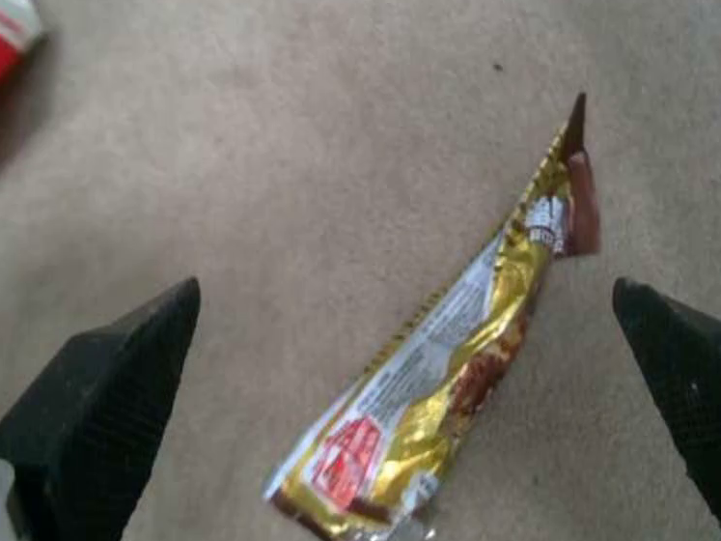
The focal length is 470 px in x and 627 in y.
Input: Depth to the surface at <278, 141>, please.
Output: ~30.1 cm
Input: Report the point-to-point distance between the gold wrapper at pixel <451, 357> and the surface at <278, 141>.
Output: ~15.3 cm
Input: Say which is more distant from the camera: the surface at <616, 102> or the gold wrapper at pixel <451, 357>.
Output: The surface at <616, 102>
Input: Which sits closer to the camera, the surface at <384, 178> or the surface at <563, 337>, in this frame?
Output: The surface at <563, 337>
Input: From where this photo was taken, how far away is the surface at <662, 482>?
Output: ~22.1 cm
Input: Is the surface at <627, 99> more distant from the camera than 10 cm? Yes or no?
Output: Yes
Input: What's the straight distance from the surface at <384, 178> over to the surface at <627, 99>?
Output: ~14.9 cm
